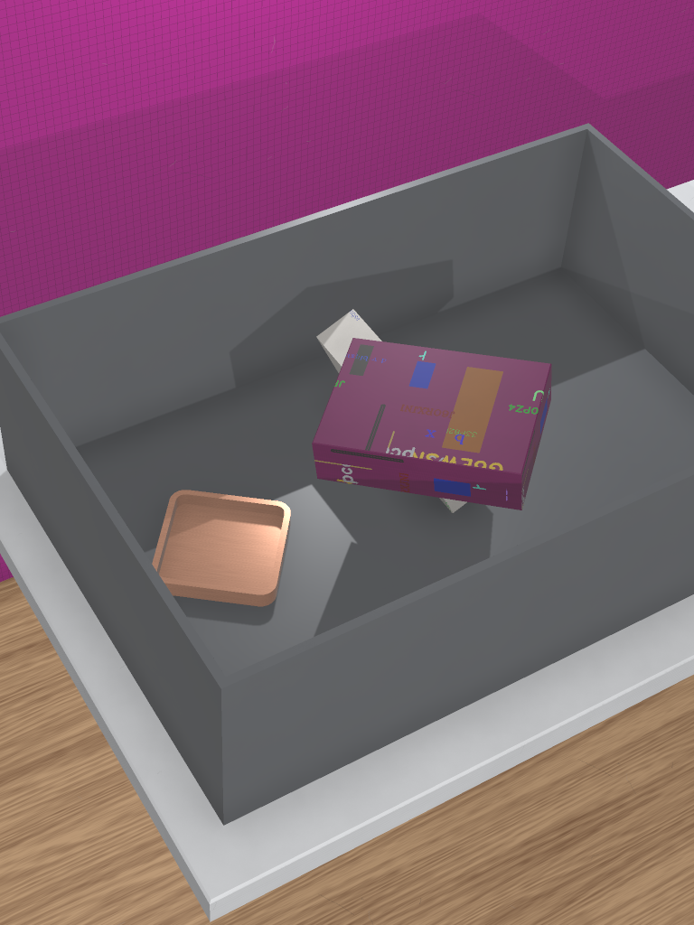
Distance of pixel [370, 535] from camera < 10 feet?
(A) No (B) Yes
B
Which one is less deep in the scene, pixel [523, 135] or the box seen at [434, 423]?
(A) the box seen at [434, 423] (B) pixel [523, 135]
A
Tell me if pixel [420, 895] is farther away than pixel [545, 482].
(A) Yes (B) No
A
